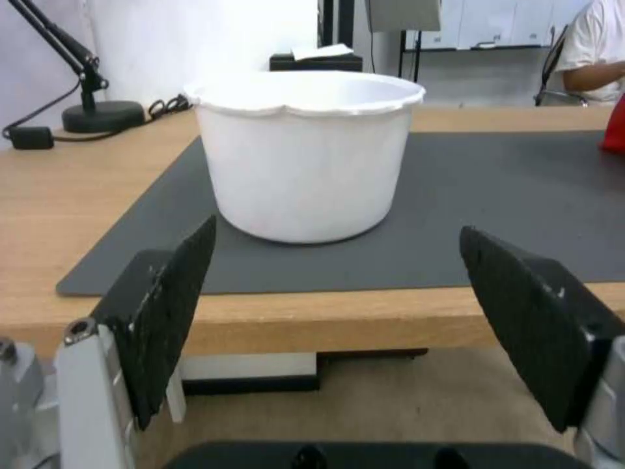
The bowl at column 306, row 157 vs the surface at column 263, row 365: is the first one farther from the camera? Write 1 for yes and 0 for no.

0

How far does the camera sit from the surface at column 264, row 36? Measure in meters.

I'd estimate 0.750 m.

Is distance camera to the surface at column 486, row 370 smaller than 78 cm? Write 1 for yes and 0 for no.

0

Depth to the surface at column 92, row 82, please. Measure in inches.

23.6 in from the camera.

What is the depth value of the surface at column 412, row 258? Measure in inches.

That's 10.3 in.

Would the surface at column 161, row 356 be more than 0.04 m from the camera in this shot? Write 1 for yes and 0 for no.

1

